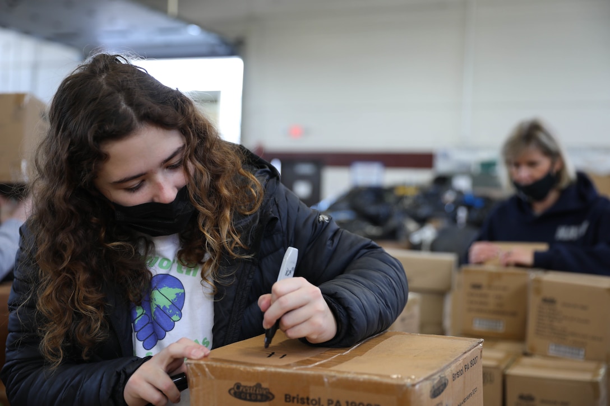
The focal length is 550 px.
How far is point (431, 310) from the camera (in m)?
2.572
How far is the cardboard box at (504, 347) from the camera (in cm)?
210.0
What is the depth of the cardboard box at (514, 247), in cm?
241.0
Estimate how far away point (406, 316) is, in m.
1.757
